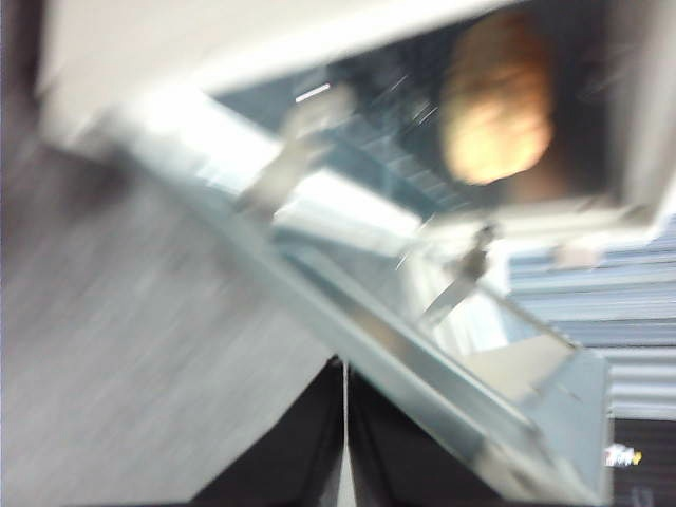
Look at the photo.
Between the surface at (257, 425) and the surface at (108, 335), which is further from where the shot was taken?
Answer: The surface at (257, 425)
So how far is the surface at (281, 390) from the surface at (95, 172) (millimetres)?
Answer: 160mm
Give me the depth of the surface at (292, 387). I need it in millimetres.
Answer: 295mm
